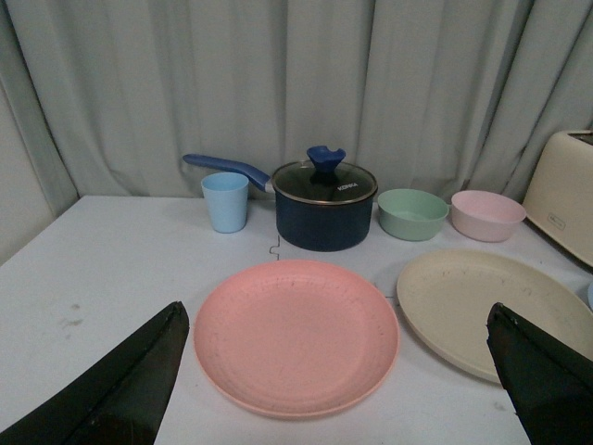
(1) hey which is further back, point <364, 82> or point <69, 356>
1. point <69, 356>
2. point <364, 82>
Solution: 2.
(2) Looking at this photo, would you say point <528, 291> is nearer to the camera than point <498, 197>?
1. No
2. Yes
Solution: 2.
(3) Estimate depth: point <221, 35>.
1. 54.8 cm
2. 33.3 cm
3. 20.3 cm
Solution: 1.
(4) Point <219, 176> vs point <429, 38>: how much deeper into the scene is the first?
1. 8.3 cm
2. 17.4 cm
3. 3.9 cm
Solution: 1.
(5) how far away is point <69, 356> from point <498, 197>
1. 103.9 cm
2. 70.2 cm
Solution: 2.
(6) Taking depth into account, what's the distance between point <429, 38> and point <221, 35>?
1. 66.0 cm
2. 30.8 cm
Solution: 2.
